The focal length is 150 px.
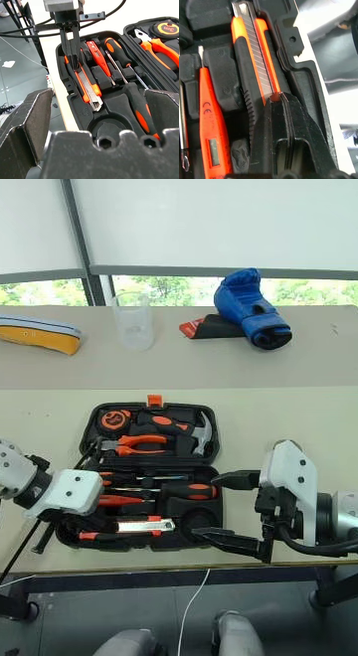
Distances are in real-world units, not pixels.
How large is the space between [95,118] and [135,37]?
208mm

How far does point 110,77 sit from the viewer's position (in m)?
0.247

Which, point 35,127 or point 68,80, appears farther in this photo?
point 68,80

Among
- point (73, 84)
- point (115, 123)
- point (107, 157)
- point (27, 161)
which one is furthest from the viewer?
point (73, 84)

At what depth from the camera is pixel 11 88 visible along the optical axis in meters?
1.298

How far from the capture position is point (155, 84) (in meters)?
0.229

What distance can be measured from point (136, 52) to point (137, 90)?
8.3 cm

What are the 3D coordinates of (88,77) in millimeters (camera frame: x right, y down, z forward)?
(-1, -21, 246)

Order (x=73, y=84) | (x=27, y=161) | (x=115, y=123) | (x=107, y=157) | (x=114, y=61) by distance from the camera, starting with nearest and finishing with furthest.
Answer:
1. (x=107, y=157)
2. (x=27, y=161)
3. (x=115, y=123)
4. (x=73, y=84)
5. (x=114, y=61)

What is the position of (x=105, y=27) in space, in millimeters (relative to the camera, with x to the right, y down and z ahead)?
(42, -159, 378)

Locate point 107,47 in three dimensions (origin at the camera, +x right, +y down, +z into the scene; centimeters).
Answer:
(3.7, -8.4, 29.7)

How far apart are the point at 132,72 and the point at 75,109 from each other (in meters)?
0.112

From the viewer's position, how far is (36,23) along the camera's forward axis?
16.68 inches

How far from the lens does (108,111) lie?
0.207 metres

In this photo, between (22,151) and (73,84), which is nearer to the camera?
(22,151)

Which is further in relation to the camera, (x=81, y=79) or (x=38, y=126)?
(x=81, y=79)

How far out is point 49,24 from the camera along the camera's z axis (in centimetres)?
25.3

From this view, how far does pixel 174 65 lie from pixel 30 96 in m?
0.256

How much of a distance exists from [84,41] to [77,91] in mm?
135

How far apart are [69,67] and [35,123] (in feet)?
0.678

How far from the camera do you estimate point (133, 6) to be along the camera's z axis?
0.444 m

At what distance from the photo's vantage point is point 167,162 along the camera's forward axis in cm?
4.1

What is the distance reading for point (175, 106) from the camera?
0.223 feet
